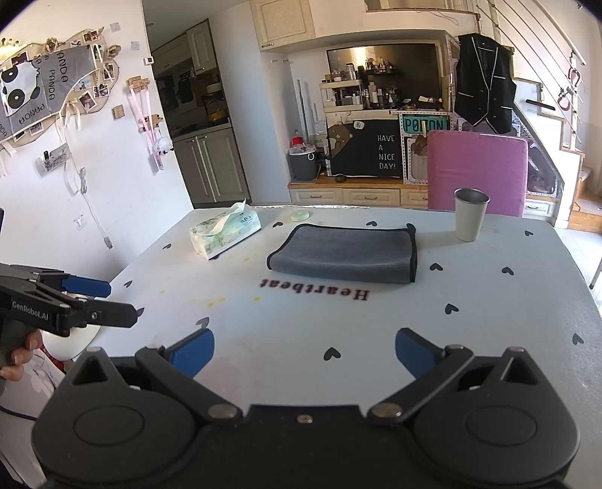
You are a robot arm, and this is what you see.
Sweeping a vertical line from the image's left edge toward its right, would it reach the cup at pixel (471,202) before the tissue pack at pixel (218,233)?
no
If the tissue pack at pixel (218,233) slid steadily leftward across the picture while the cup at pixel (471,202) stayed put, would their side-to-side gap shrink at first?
no
